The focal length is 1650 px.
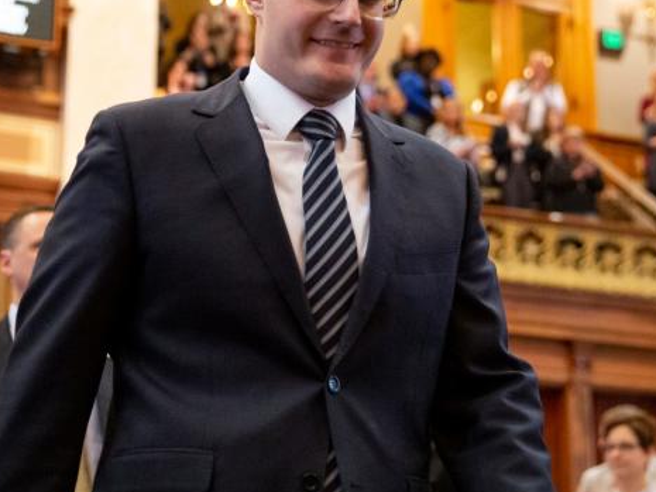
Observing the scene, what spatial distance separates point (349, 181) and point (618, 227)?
10.1 m

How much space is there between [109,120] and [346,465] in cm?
57

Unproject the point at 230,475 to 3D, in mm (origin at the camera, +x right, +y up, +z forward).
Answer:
(-117, -277, 1982)

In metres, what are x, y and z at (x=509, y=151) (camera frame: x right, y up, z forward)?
(1.34, 0.69, 12.23)

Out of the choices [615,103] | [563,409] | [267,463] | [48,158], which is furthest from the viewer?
[615,103]

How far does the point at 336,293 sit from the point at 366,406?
0.15 metres

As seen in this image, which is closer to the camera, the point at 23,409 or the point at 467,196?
the point at 23,409

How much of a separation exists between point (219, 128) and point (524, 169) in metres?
10.2

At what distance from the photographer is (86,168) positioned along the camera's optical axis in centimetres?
216

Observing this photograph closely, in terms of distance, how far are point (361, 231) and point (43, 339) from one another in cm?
45

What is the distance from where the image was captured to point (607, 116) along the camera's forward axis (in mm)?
14713

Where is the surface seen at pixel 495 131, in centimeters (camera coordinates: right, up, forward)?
(124, 85, 1234)

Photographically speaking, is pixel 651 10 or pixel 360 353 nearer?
pixel 360 353

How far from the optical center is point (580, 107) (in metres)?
14.6

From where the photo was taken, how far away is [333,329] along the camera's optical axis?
2.11m

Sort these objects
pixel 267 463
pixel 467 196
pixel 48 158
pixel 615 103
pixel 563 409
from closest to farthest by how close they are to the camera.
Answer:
pixel 267 463, pixel 467 196, pixel 48 158, pixel 563 409, pixel 615 103

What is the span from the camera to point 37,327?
2.08m

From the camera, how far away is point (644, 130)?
44.7 feet

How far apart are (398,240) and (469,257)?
6.6 inches

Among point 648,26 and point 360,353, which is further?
point 648,26

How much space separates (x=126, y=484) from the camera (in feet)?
6.59

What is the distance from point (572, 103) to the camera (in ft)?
48.1

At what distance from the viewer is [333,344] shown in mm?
2097
